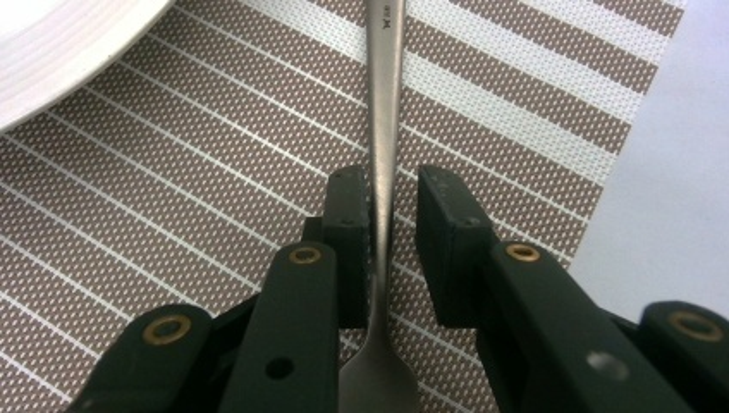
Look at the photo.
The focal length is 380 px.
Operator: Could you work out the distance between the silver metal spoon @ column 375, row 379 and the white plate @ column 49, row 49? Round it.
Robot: 11 cm
